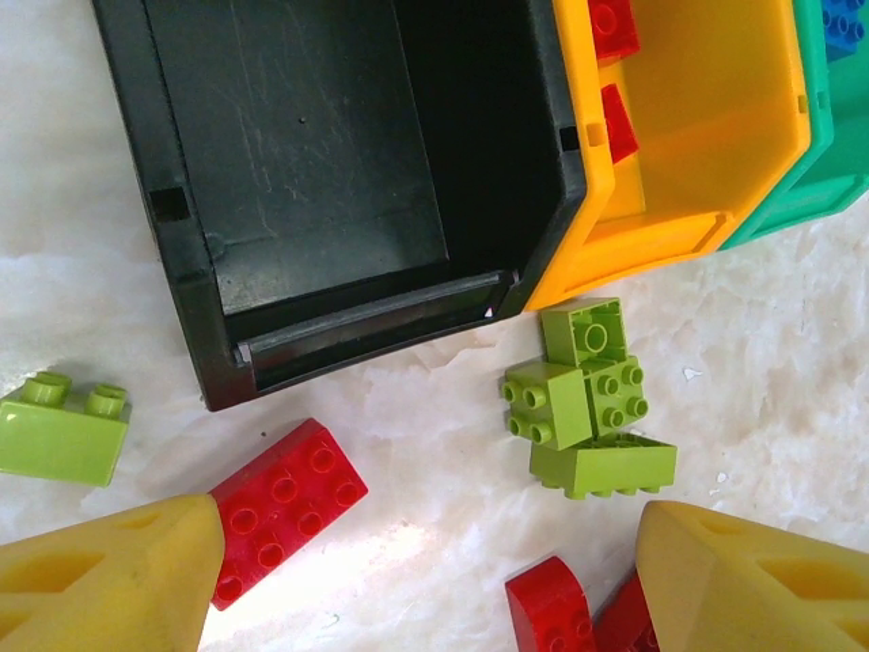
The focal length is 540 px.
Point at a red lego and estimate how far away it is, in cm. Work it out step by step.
Position in the image: (300, 485)
Endpoints: (235, 473), (296, 549)
Size in pixels = √((296 - 235)² + (549 - 473)²) = 97 px
Actual size ≈ 3.5 cm
Distance = focal length · actual size / size in pixels = 540 · 3.5 / 97 = 19.5 cm
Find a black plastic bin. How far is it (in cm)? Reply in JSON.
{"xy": [360, 166], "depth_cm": 21.1}
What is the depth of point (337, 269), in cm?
20.8
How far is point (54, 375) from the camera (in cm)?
16.4
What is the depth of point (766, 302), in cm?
33.6
